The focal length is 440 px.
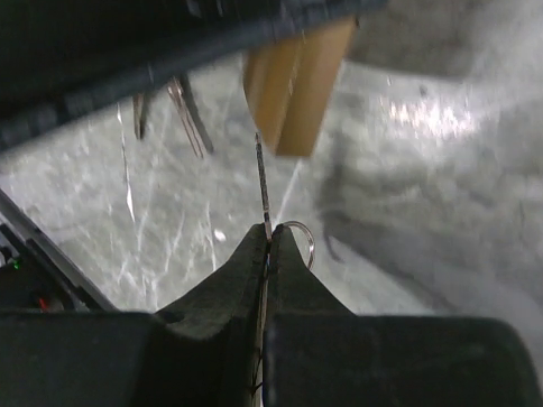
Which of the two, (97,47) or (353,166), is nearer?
(97,47)

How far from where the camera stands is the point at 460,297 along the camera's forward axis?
0.419 ft

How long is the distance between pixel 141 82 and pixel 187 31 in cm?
1.0

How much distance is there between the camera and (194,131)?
0.20 metres

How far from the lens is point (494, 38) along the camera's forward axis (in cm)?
9.7

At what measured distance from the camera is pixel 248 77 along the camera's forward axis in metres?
0.11

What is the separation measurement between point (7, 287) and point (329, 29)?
509mm

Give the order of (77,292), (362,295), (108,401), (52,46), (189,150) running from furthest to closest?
(77,292)
(189,150)
(362,295)
(52,46)
(108,401)

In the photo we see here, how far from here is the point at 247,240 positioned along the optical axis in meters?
0.13

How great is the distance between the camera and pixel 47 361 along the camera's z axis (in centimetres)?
3.3

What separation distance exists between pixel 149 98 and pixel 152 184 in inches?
1.99

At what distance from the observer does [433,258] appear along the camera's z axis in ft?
0.42

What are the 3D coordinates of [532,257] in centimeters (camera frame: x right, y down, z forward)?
(6.6, 1.4, 10.9)

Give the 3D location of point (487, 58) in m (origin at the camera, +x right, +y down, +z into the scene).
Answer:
(0.051, -0.034, 0.100)

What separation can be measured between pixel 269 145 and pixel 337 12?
0.03m

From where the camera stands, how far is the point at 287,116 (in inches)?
3.40

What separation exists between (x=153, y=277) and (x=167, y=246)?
41mm

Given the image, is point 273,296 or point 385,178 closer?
point 273,296

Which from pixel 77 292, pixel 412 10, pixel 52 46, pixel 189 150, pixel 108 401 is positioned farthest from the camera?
pixel 77 292

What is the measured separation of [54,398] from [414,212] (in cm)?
11.4

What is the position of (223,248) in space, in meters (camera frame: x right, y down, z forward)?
(-0.022, 0.021, 0.212)

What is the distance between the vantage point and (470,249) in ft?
0.39

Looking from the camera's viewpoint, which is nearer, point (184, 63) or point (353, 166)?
point (184, 63)
